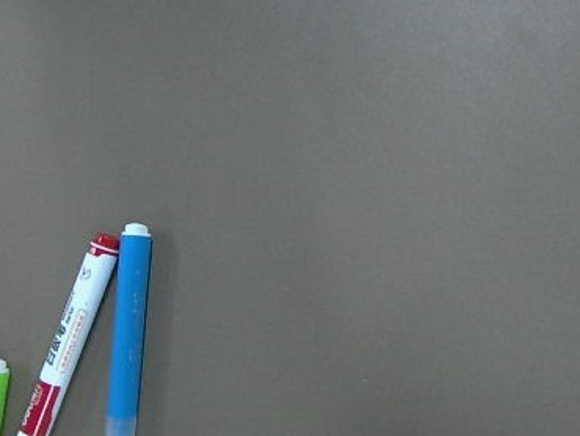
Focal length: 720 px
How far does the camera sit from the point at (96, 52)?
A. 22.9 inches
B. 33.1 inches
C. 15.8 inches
C. 15.8 inches

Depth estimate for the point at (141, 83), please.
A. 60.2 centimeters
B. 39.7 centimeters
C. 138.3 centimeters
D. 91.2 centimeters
B. 39.7 centimeters

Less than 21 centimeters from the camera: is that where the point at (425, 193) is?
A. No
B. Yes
A. No

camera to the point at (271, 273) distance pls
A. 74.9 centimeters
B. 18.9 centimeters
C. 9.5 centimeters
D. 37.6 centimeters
D. 37.6 centimeters

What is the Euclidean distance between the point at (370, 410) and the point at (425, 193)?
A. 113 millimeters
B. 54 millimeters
A. 113 millimeters

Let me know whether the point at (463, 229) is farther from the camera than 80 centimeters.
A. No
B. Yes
A. No

